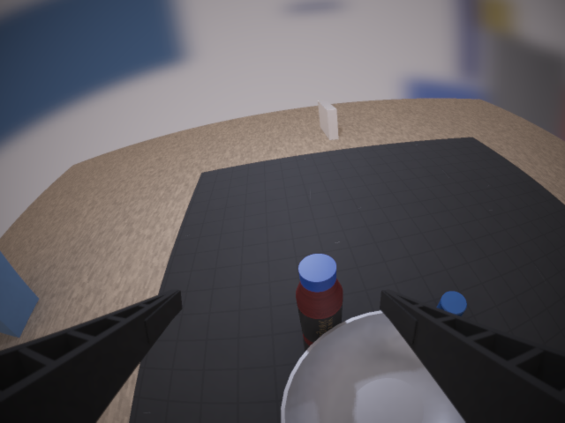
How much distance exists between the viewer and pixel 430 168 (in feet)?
1.695

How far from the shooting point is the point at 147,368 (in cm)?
24.4

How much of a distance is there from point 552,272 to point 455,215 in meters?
0.199

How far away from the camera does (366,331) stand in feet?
0.753

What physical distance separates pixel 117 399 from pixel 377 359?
1295mm

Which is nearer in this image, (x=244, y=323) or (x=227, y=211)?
(x=244, y=323)

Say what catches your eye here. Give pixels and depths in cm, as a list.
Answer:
- cylinder (453, 303): 23.2 cm
- bottle (319, 296): 20.2 cm
- bowl (364, 379): 21.1 cm

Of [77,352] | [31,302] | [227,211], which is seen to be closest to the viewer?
[77,352]

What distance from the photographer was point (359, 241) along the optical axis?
37.5 centimetres

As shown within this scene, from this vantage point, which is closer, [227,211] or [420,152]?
[227,211]

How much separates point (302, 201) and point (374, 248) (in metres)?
0.171

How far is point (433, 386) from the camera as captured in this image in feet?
0.605

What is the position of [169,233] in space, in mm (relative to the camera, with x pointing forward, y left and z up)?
(1857, 854, -170)

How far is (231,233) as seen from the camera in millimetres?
433

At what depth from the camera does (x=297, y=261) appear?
363 millimetres

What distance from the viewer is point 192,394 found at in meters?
0.220

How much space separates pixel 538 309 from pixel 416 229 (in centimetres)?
22.9

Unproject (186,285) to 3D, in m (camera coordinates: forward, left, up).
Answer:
(0.350, 0.137, -0.107)
